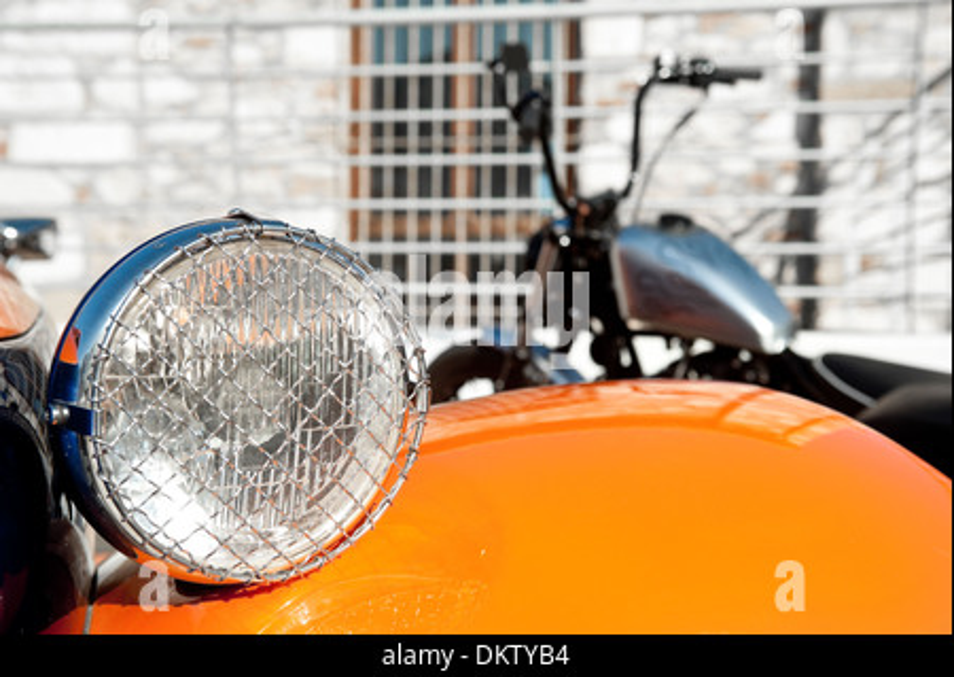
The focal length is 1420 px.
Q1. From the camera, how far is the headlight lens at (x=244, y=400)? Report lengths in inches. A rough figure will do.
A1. 28 inches

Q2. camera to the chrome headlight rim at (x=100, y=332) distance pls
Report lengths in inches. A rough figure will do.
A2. 27 inches

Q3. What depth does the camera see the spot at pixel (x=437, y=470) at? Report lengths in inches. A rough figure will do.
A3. 32 inches

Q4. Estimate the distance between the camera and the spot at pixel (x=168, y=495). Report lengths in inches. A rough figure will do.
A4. 28 inches

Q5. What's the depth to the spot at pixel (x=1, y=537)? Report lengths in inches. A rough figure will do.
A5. 28 inches

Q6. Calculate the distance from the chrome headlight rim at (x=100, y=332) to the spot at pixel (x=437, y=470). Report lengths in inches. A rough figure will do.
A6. 9 inches

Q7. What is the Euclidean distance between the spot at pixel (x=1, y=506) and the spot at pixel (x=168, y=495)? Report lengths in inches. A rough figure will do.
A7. 4 inches

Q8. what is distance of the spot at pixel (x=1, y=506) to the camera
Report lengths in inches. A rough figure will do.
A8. 28 inches

